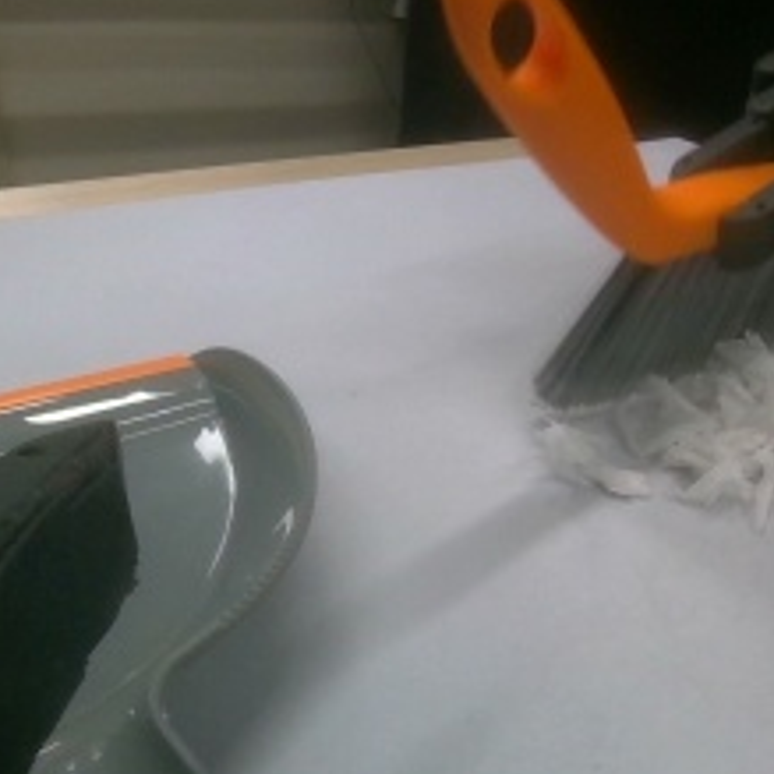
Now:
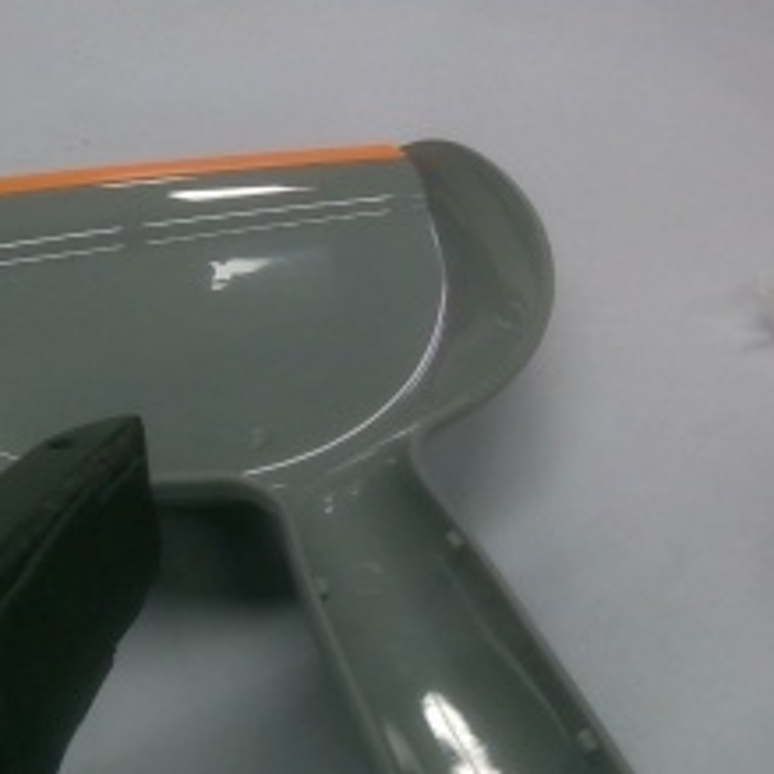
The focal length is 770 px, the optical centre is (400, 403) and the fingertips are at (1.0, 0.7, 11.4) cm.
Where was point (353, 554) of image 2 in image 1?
out of view
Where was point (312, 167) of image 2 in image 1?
[115, 386]
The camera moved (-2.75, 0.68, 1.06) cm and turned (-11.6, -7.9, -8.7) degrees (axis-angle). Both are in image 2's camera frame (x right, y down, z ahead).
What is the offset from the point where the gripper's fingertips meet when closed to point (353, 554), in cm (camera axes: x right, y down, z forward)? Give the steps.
Match in image 1: out of view, so can't triangulate
Depth ~ 11.1 cm
Right of the camera = (x - centre x) * depth / focal length = (353 - 400) * 11.1 / 770 = -0.7 cm
Down from the camera = (y - centre y) * depth / focal length = (554 - 403) * 11.1 / 770 = 2.2 cm
From the fingertips = (right, down, depth) - fingertips = (-0.7, 2.2, 11.1) - (1.0, 0.7, 11.4) = (-1.7, 1.5, -0.3) cm
If I closed now, would that point be between the fingertips? maybe
